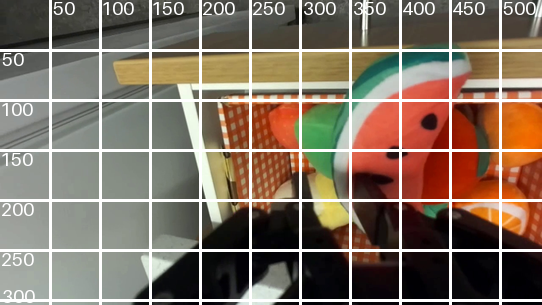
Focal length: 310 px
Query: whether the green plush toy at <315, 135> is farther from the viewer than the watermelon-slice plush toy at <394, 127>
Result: yes
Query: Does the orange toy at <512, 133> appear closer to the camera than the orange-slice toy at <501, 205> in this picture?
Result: yes
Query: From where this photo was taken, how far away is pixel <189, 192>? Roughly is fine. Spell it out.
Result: forty-six centimetres
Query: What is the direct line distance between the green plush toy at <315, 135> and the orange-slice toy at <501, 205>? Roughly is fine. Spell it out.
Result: sixteen centimetres
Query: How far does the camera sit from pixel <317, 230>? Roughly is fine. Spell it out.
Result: ten centimetres
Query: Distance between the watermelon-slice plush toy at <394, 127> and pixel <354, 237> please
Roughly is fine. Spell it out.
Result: twenty-one centimetres
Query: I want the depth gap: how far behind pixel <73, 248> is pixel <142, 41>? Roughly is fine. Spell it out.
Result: nine centimetres
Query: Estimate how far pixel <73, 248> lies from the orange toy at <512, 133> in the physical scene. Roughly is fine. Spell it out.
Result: thirty-eight centimetres
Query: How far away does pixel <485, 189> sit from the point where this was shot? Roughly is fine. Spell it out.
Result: twenty-six centimetres
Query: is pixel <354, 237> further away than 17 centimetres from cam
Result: yes
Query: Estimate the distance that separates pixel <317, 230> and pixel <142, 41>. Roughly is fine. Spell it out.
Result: thirty-eight centimetres
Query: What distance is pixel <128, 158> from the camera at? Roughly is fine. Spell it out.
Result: thirty-five centimetres
